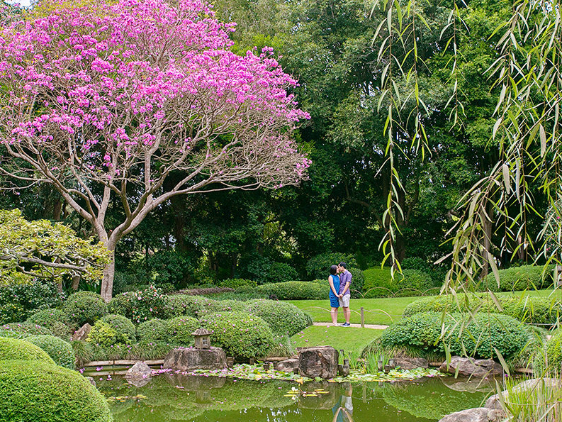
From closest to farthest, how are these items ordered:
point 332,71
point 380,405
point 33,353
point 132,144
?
point 33,353 < point 380,405 < point 132,144 < point 332,71

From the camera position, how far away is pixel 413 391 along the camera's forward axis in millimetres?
7918

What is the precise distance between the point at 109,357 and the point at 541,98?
13.5 m

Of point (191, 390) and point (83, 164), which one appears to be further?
point (83, 164)

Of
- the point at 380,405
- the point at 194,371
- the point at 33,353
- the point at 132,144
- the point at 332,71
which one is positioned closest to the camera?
the point at 33,353

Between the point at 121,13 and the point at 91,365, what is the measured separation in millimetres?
7924

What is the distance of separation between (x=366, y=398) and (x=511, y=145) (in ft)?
19.0

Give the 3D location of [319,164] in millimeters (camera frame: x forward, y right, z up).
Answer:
(20772, 1312, 1588)

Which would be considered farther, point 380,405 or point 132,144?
point 132,144

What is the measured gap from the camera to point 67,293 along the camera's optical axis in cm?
1543

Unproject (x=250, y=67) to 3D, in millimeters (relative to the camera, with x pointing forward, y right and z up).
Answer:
(14057, -708, 3327)

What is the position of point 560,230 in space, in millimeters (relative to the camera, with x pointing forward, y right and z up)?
(2365, 1054, -72)

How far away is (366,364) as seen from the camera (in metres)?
9.00

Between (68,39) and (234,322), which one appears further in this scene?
(68,39)

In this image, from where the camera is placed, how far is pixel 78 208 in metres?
14.2

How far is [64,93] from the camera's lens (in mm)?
13669

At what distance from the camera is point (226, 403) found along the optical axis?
719 centimetres

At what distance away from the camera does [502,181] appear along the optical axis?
2.20 metres

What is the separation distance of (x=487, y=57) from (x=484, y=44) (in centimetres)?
82

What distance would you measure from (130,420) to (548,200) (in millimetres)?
5376

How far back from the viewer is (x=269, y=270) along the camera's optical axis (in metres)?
20.2

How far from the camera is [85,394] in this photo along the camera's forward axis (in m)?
4.89

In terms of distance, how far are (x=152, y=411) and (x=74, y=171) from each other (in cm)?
766
